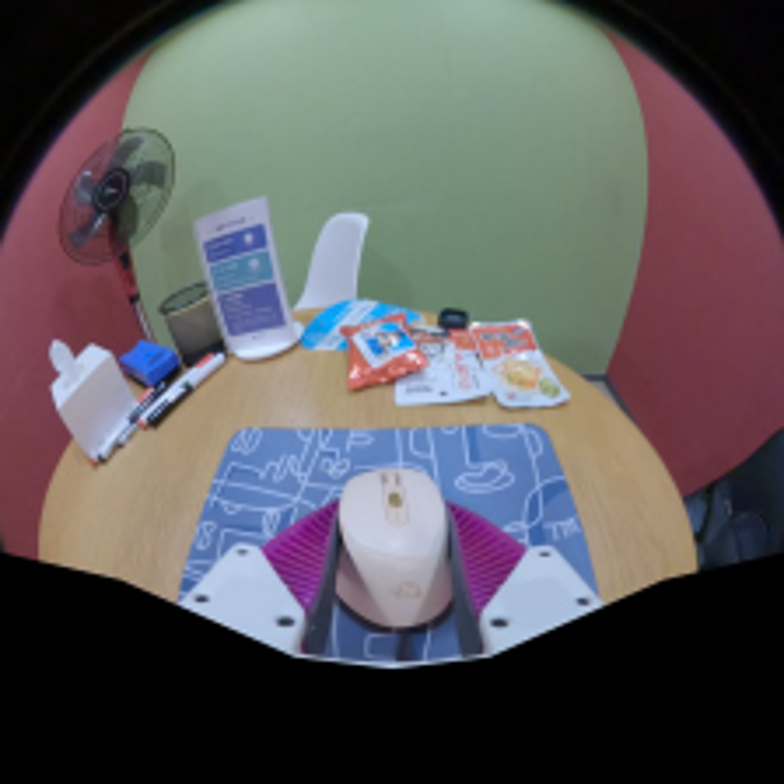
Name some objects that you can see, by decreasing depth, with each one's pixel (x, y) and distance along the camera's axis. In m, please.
white plastic chair: [334, 267], 0.749 m
orange snack packet: [379, 351], 0.331 m
blue whiteboard eraser: [148, 362], 0.321 m
white sign stand: [236, 243], 0.296 m
blue mouse pad: [509, 474], 0.232 m

